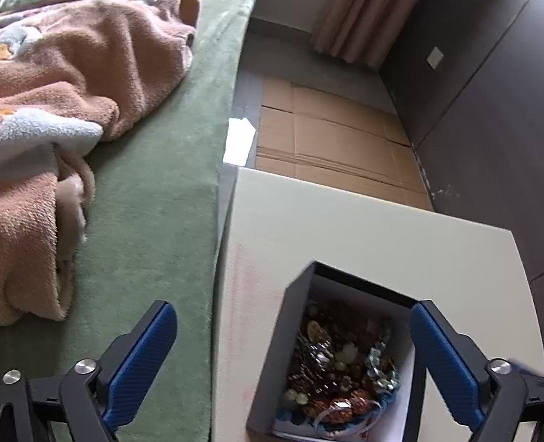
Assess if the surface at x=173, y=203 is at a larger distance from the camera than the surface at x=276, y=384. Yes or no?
yes

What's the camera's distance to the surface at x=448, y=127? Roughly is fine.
97 cm

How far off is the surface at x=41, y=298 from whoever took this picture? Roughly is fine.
15 cm

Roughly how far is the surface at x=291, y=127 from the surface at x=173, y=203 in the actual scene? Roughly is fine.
87 cm

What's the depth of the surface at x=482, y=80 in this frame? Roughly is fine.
79 cm

